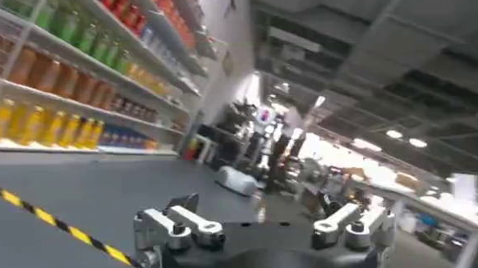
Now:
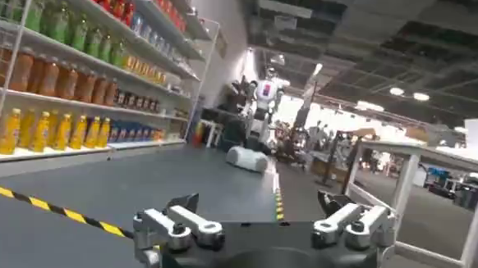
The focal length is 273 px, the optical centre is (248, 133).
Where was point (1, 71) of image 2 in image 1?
[0, 61]
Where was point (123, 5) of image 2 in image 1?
[135, 16]
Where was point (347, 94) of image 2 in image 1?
[346, 130]
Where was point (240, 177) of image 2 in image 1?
[227, 198]
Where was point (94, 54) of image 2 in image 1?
[99, 58]
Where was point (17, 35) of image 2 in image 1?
[24, 30]
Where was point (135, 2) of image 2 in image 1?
[147, 14]
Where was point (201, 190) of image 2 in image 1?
hidden
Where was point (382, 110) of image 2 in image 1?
[378, 150]
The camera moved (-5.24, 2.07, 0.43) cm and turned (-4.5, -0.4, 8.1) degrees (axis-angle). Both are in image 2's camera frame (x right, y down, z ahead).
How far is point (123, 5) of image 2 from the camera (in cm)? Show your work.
Match in image 1: (135, 16)
Lens distortion: small
Corrected for the turn = (135, 16) rotated by (4.5, 0.4, -8.1) degrees = (116, 8)
Disparity in x = 116 − 123 = -7 px, too small to triangulate
Estimated depth ≈ 194.1 cm
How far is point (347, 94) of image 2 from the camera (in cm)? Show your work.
Match in image 1: (346, 130)
Lens distortion: small
Corrected for the turn = (346, 130) rotated by (4.5, 0.4, -8.1) degrees = (346, 94)
Disparity in x = 346 − 347 = -1 px, too small to triangulate
Estimated depth ≈ 707.6 cm
